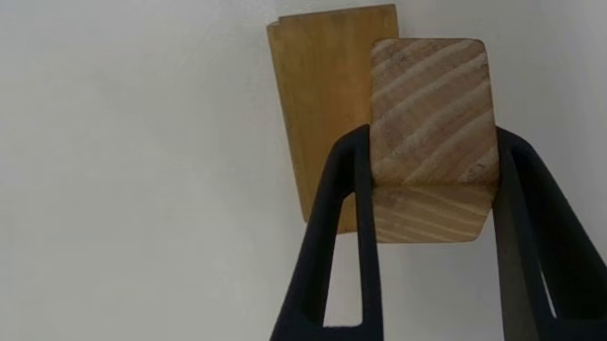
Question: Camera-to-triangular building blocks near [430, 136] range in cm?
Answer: It's about 11.0 cm away.

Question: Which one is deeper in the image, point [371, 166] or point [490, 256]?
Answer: Point [490, 256] is farther.

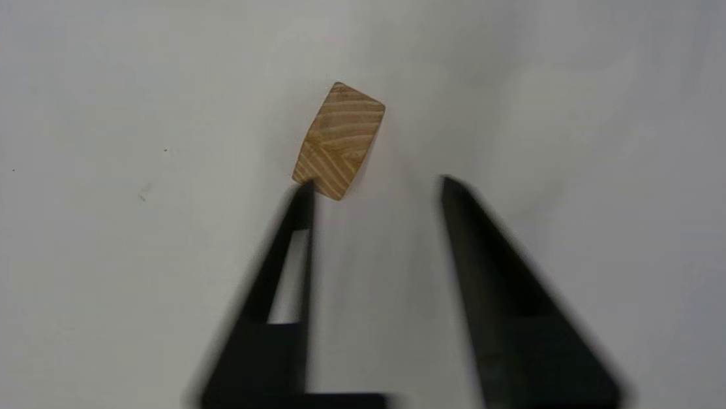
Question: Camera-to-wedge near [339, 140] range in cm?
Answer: It's about 16.9 cm away.

